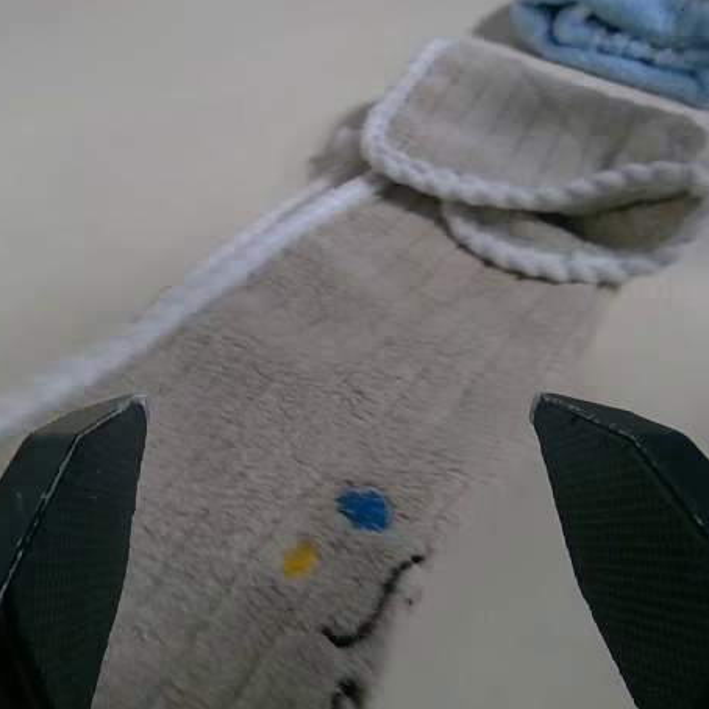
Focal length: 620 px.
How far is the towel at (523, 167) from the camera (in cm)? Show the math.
Physical size ≈ 12.4 cm
Opposite edges: (371, 114), (704, 231)
Size in pixels = √((704 - 371)² + (231 - 114)²) = 353 px
Depth = focal length × physical size / size in pixels = 620 × 12.4 / 353 = 21.8 cm
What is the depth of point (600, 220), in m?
0.212
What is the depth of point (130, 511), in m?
0.094
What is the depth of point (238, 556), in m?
0.124
